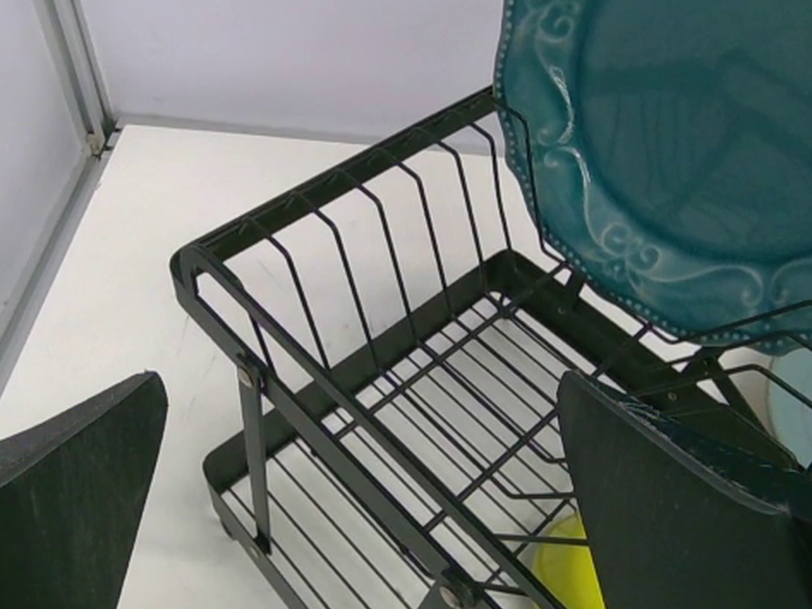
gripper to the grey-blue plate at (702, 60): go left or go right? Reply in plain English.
To grasp the grey-blue plate at (702, 60), the jaws have to slide right.
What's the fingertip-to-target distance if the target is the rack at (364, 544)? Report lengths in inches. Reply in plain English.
The gap between the jaw tips and the rack is about 11.8 in.
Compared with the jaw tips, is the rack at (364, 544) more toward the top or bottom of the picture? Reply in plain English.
The rack at (364, 544) is closer to the bottom edge than the jaw tips.
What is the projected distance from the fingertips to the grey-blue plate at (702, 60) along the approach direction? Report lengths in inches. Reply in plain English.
Along where the gripper points, the separation between its tips and the grey-blue plate at (702, 60) is 6.2 in.
